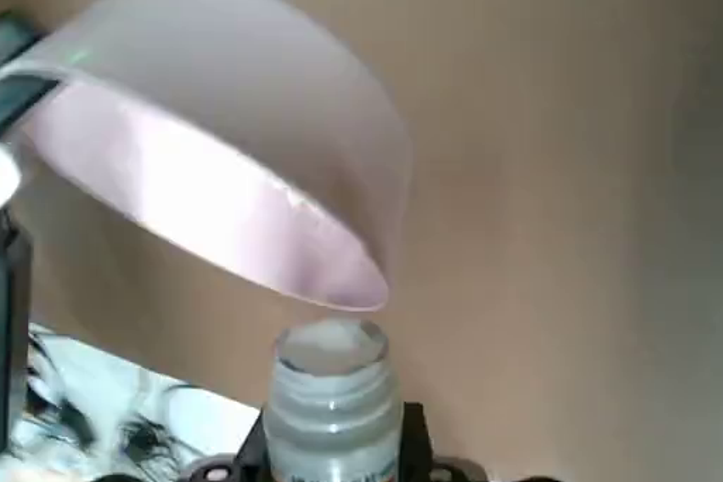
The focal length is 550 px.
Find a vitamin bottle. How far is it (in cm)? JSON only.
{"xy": [331, 448], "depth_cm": 11.8}
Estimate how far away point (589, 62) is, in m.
0.281
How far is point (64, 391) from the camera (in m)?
1.002
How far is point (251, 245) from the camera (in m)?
0.194
